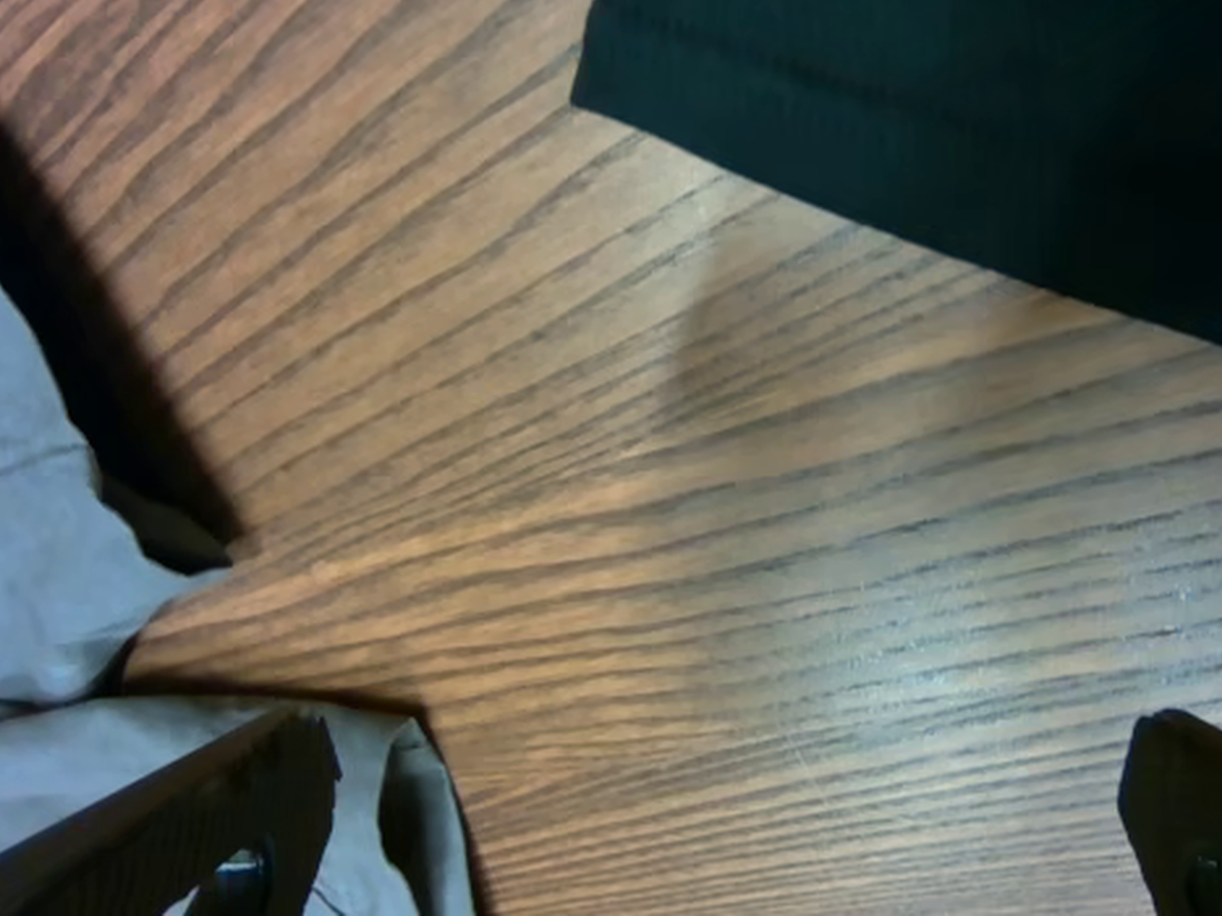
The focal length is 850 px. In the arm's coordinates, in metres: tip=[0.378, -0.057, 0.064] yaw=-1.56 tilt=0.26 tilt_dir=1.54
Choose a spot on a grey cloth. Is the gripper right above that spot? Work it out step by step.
Grey cloth: pixel (30, 579)
Spot straight below the gripper: (829, 477)
Error right in the image ≈ -0.207 m
Error up in the image ≈ -0.054 m
Image right, in the arm's axes = (cos(yaw), sin(yaw)) = (cos(-1.56), sin(-1.56)) = (0.011, -1.000)
Image up, in the arm's axes = (-sin(yaw), cos(yaw)) = (1.000, 0.011)
Move = error right * image right + error up * image up = -0.207 * (0.011, -1.000) + (-0.054) * (1.000, 0.011) = (-0.056, 0.206) m
New position = tip + move = (0.378, -0.057) + (-0.056, 0.206) = (0.322, 0.149) m
Length of the move = sqrt((-0.056)^2 + 0.206^2) = 0.213 m
Lined up (within 0.02 m)? 0.213 >= 0.02, so no
